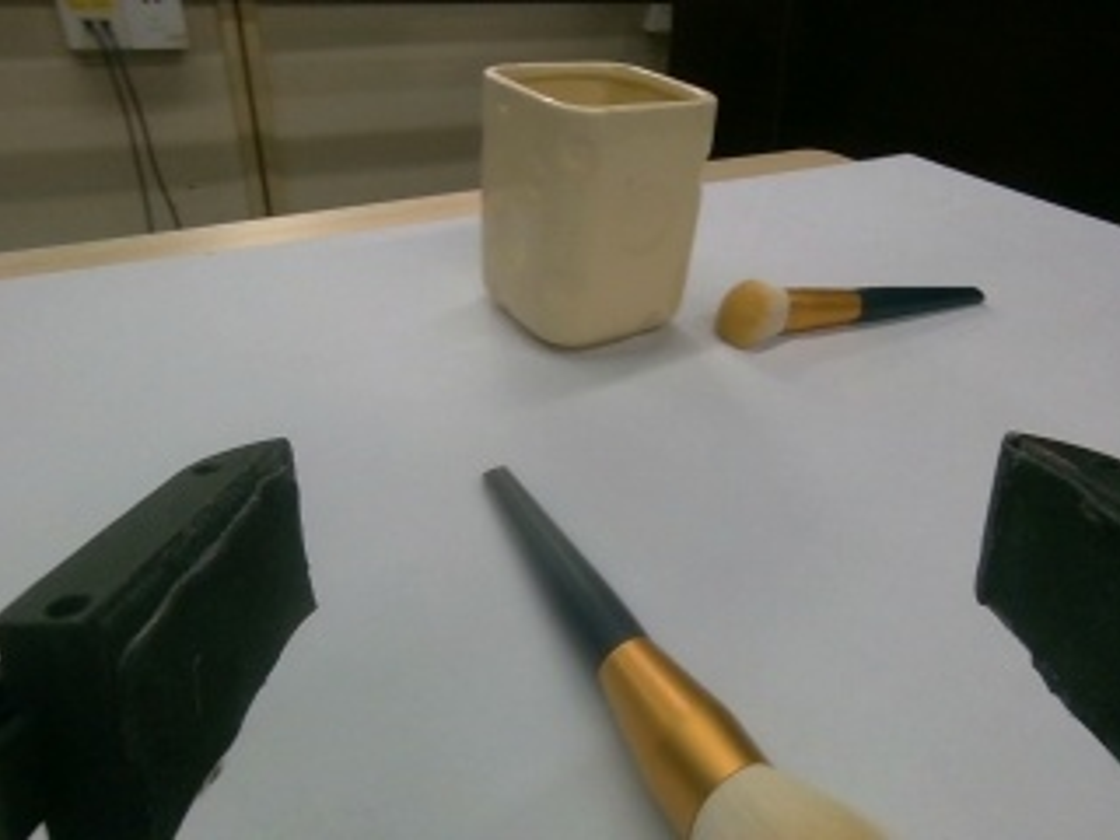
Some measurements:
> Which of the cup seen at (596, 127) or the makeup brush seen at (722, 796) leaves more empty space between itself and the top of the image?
the makeup brush
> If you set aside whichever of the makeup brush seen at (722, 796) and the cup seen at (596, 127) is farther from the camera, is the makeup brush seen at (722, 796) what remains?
yes
